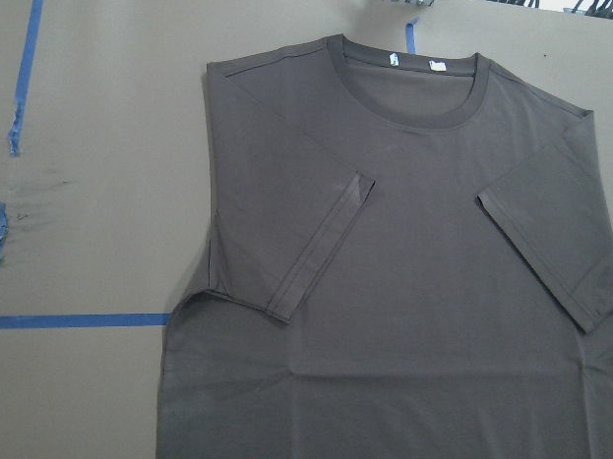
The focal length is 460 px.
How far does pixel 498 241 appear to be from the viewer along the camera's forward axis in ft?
1.545

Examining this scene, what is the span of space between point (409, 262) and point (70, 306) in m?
0.301

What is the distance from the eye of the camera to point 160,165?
0.427 m

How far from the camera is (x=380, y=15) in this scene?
1.788 ft

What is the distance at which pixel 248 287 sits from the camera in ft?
1.321

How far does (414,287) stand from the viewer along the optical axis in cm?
43.5

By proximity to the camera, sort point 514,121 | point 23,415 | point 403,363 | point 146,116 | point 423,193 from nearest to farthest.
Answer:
point 23,415 → point 403,363 → point 146,116 → point 423,193 → point 514,121

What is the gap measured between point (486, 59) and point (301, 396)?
17.43 inches

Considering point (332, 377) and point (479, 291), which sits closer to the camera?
point (332, 377)

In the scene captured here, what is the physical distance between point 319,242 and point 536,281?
22.8 cm

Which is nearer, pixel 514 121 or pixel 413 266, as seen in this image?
pixel 413 266

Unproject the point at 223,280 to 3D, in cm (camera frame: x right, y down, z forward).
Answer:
(-7.2, 4.5, 40.0)

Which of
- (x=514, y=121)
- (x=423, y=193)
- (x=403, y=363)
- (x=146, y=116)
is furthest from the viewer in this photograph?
(x=514, y=121)

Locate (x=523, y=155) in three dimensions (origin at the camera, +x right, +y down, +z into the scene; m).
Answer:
(0.245, -0.083, 0.516)

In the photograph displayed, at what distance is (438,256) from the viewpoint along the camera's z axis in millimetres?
451

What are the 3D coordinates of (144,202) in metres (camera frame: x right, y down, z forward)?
(-0.146, -0.024, 0.412)

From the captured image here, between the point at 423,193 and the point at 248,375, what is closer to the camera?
the point at 248,375

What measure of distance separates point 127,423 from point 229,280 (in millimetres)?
136

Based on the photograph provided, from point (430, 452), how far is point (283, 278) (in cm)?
19.4

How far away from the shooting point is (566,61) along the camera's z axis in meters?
0.584

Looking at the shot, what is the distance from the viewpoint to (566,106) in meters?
0.556

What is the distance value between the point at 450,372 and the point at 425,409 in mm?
41

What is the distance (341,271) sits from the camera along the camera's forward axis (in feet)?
1.395
